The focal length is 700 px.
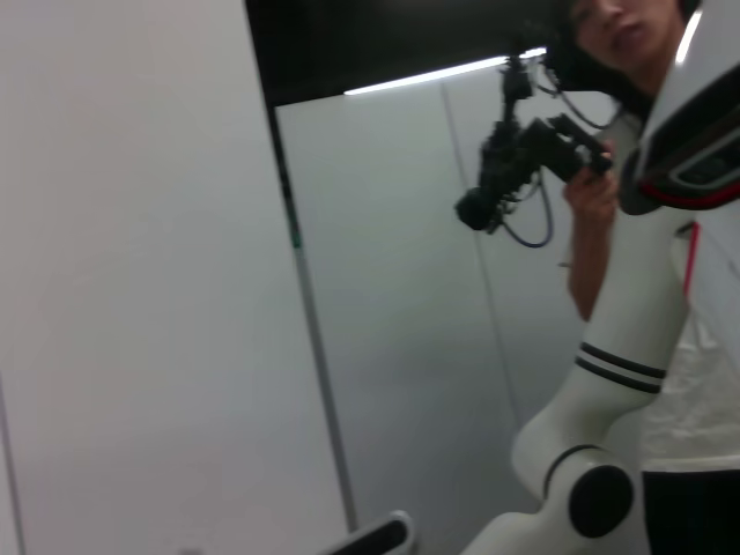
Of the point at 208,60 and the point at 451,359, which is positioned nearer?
the point at 208,60

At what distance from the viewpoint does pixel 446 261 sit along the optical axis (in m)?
1.52

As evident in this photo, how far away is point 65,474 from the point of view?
0.85 metres

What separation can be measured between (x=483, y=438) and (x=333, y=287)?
44.4cm

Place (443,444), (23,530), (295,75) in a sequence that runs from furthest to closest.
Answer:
1. (295,75)
2. (443,444)
3. (23,530)

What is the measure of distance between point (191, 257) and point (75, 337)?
0.17 m

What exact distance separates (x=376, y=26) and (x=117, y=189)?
311.1cm

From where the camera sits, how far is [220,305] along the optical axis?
918 mm

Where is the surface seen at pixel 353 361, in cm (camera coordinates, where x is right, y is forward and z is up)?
(-1.9, 145.7, -16.8)

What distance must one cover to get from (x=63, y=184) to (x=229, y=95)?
245 mm

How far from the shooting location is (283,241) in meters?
0.94

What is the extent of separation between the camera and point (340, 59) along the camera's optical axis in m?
3.69

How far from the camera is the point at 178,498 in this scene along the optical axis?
881 mm

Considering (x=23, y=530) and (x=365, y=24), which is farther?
(x=365, y=24)

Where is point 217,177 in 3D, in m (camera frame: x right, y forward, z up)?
(-0.192, 0.938, 0.137)

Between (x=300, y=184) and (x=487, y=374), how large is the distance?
1.874ft

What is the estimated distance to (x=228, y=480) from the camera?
0.90m

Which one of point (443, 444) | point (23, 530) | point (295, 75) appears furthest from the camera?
point (295, 75)

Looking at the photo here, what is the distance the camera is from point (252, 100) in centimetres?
96.3

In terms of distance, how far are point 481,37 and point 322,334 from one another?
285.9 centimetres

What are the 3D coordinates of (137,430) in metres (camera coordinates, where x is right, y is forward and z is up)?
(-0.280, 0.881, -0.187)

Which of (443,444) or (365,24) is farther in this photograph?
(365,24)

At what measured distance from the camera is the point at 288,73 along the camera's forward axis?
11.936ft
